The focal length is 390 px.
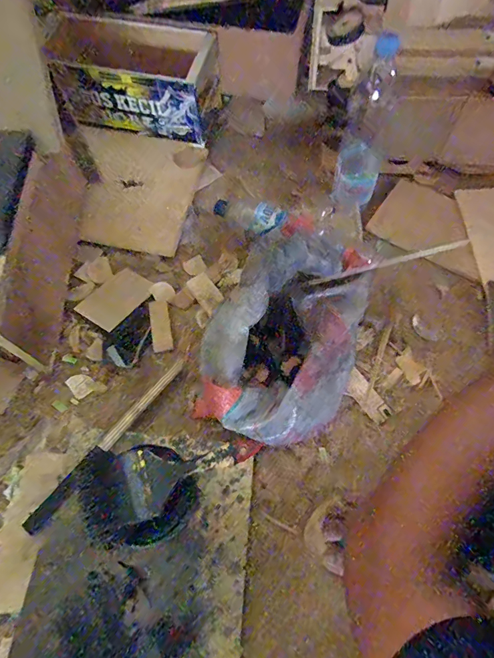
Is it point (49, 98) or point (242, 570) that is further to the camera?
point (49, 98)

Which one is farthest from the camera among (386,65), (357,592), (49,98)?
(49,98)

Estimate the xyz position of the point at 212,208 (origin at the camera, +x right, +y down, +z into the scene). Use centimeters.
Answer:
(-7.2, -25.1, 81.2)

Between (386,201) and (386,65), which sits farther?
(386,201)

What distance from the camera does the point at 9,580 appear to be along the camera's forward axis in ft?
1.752

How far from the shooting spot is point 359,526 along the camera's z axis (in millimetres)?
595

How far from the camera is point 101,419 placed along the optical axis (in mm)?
658

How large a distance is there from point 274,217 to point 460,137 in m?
0.406

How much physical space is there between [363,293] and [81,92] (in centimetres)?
67.6

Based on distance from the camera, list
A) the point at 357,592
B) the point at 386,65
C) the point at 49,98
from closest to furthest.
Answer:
the point at 357,592 < the point at 386,65 < the point at 49,98

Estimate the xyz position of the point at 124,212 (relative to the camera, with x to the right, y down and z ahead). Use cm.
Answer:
(-25.4, -24.2, 80.6)

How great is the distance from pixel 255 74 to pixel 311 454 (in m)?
0.744

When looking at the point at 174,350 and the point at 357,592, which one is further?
the point at 174,350

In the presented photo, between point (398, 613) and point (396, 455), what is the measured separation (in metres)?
0.206

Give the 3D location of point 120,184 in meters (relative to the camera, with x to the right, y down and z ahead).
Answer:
(-0.263, -0.302, 0.812)

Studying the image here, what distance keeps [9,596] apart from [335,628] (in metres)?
0.438

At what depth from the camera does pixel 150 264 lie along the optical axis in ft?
2.573

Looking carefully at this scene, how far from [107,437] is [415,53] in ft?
2.766

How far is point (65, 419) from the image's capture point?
0.653 meters

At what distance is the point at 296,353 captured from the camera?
2.208ft

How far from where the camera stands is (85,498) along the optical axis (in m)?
0.589

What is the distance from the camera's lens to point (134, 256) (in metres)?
0.789

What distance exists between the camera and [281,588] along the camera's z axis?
0.565 metres
